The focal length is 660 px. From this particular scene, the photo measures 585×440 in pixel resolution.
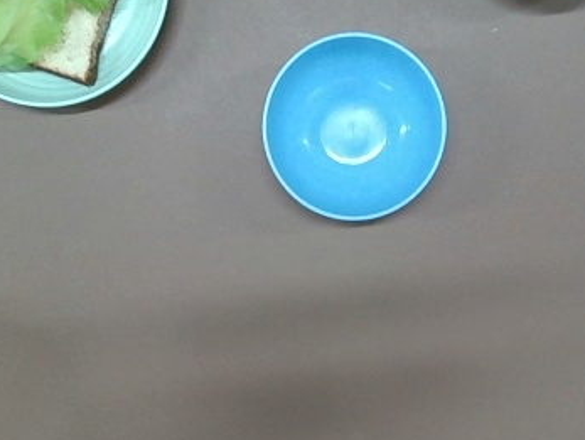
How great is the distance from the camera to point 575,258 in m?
0.53

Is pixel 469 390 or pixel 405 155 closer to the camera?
pixel 405 155

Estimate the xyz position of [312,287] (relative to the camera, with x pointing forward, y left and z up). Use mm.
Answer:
(543, -17, -57)

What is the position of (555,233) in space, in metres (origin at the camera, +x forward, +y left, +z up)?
(0.528, -0.216, -0.011)

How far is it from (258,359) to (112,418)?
0.14m

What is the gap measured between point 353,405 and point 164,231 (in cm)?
21.7

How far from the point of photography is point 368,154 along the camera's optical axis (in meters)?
0.52

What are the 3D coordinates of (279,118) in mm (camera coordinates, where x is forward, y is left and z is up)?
(500, 10, 75)

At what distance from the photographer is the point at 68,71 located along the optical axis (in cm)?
51.9

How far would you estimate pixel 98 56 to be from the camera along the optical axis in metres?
0.53

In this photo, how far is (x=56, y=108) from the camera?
54.1 cm

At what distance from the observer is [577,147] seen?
0.52 metres

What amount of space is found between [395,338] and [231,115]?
0.23 m

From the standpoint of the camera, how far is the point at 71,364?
56.1cm

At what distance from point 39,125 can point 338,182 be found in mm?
246

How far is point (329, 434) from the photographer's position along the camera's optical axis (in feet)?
1.82

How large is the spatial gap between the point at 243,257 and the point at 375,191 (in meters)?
0.12

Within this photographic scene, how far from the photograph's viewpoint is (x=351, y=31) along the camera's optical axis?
0.52 meters

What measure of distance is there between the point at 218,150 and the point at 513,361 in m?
0.30

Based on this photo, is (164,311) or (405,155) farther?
(164,311)
